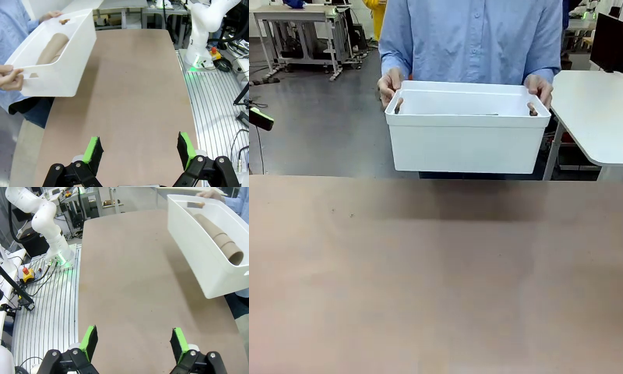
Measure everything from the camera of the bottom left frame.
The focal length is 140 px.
**What is the distance between the camera and the spot at 186,365 in mm?**
79 mm.

**How far into the scene is the spot at 13,271, counting from the camera in mm?**
758 mm.

**depth from camera for the spot at 183,233
(in mm)**
388 mm.

**Estimate the distance between the camera and the spot at 109,209. (in mm)**
3101 mm.

